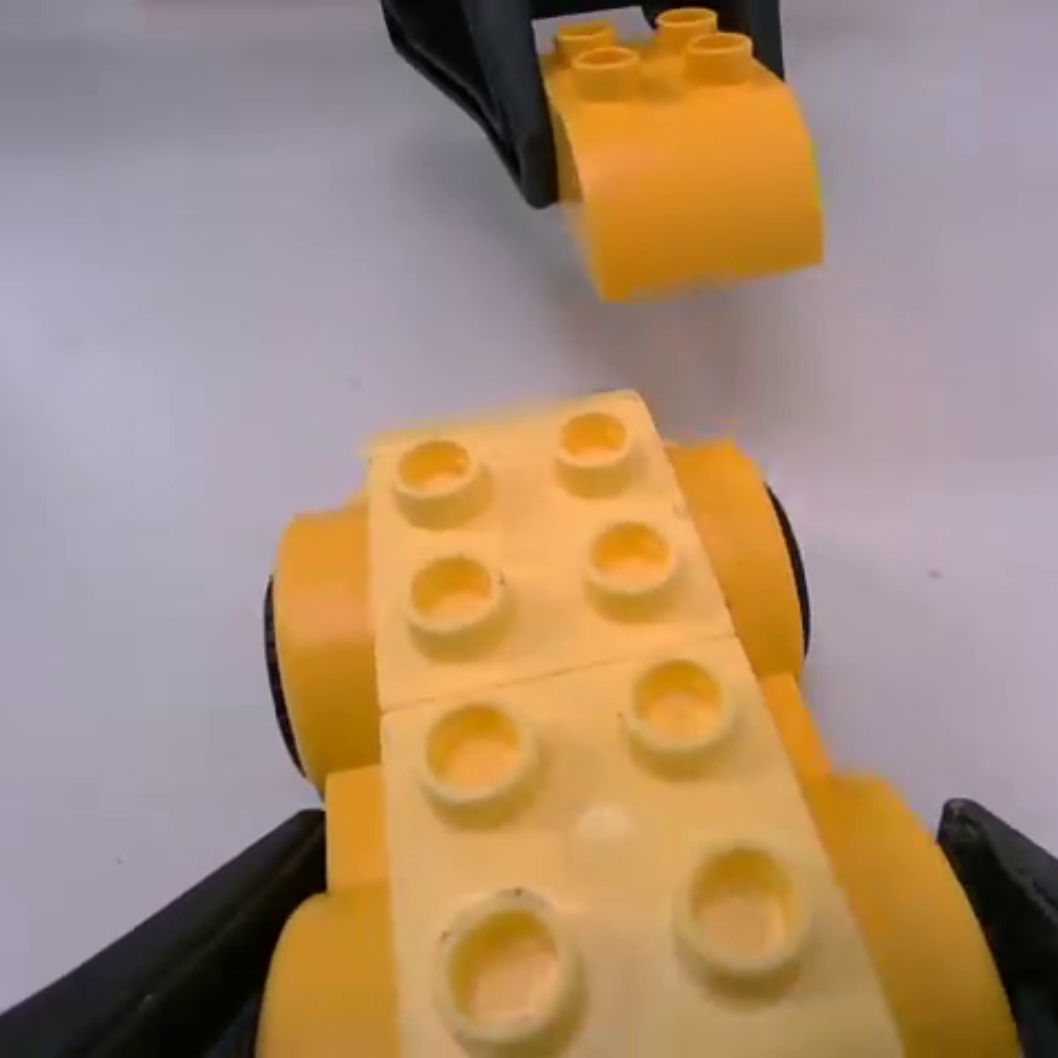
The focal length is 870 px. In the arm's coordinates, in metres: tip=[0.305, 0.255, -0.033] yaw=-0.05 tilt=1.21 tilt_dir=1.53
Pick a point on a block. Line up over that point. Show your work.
Block: at (616, 887)
Where the gripper would land: (637, 856)
Error right in the image ~ -0.001 m
Error up in the image ~ -0.016 m
Image right, in the arm's axes = (cos(yaw), sin(yaw)) = (cos(-0.05), sin(-0.05)) = (0.999, -0.050)
Image up, in the arm's axes = (-sin(yaw), cos(yaw)) = (0.050, 0.999)
Move = error right * image right + error up * image up = -0.001 * (0.999, -0.050) + (-0.016) * (0.050, 0.999) = (-0.002, -0.016) m
Goal = tip + move = (0.305, 0.255) + (-0.002, -0.016) = (0.303, 0.239) m
Distance to move = sqrt((-0.002)**2 + (-0.016)**2) = 0.016 m
Lined up before moving (within 0.02 m)? 0.016 < 0.02, so yes
